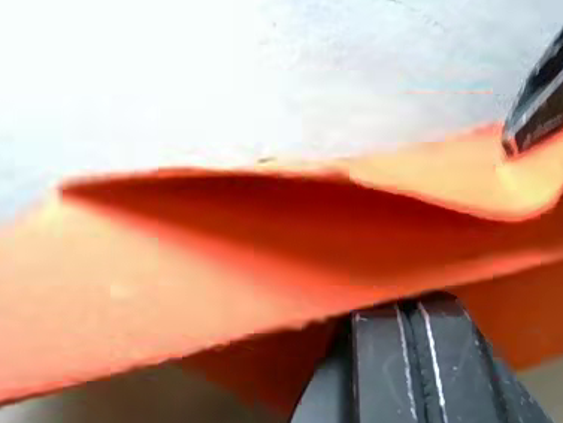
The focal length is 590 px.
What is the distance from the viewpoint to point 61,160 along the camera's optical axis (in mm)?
115

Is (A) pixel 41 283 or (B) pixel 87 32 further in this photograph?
(B) pixel 87 32

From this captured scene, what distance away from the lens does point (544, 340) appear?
10.5cm

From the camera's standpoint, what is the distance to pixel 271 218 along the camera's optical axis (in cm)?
8.9

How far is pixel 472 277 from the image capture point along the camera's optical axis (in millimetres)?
85

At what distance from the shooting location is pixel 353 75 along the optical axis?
141mm

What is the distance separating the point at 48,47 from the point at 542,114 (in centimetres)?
10.0

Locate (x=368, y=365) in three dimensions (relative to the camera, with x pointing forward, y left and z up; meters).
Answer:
(0.067, -0.010, -0.018)

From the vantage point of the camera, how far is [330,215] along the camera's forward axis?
9.1 centimetres

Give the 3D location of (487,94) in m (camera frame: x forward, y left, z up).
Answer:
(0.146, -0.052, 0.029)

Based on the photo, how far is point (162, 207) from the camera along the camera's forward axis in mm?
89

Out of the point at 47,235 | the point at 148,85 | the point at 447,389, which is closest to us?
the point at 447,389

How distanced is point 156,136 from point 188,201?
0.114 feet

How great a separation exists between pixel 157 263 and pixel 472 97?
3.83 inches

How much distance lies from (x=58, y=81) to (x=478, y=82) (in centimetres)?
9.7

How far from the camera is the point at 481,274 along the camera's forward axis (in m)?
0.087

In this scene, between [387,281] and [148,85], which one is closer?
[387,281]

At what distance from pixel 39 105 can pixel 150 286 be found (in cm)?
6.1

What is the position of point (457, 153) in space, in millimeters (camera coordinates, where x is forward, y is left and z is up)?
(116, -35, 12)

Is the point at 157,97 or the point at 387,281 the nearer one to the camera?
the point at 387,281

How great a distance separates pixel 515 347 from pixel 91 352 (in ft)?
0.241

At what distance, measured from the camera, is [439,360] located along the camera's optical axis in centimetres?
6.6

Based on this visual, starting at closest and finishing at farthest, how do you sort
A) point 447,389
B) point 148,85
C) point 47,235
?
1. point 447,389
2. point 47,235
3. point 148,85
